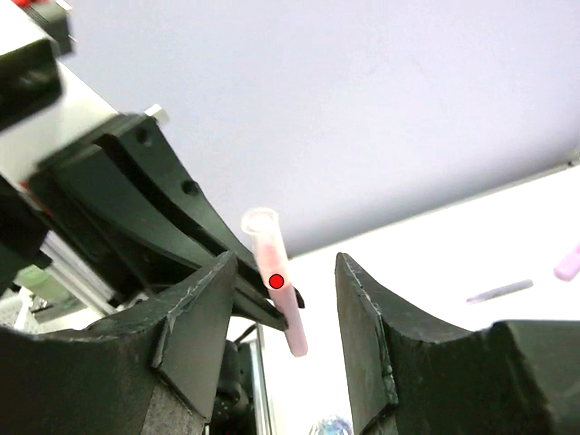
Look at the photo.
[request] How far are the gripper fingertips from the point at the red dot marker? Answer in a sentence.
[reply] Right now, the point at the red dot marker is 1.3 centimeters from the gripper tips.
